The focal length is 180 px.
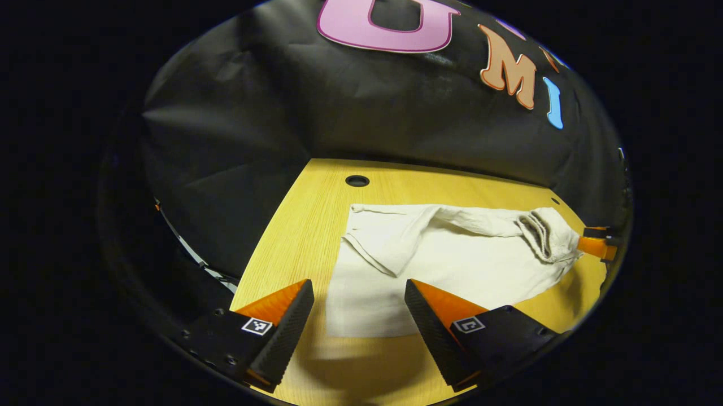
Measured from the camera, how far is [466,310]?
80 mm

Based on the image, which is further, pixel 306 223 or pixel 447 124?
pixel 447 124

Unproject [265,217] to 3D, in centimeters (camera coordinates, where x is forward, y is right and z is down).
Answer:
(48.1, -28.3, 3.9)

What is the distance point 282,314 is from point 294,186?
0.329 meters

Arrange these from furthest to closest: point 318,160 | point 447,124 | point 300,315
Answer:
1. point 318,160
2. point 447,124
3. point 300,315

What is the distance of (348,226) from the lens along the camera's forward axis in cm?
27.5

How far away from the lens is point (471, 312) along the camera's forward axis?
3.01 inches

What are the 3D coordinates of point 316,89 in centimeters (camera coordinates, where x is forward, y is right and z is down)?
(28.5, -9.2, -26.7)

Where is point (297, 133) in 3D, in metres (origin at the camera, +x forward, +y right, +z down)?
(0.386, -0.155, -0.200)

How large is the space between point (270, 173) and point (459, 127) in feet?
1.742

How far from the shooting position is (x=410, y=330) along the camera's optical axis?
0.430ft

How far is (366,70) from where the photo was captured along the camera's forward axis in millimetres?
257

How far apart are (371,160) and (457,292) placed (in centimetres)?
42.6

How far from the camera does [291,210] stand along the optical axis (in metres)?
0.297

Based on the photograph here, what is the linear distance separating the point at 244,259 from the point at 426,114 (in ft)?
2.205

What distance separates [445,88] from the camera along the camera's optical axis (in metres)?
0.293

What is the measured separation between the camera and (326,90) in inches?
11.40

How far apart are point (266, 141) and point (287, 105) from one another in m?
0.117

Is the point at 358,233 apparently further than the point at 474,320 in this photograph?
Yes

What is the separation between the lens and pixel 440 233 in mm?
260

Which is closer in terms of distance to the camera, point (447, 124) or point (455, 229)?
point (455, 229)

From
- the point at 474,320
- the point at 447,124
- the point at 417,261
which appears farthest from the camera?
the point at 447,124

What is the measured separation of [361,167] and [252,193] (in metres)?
0.322
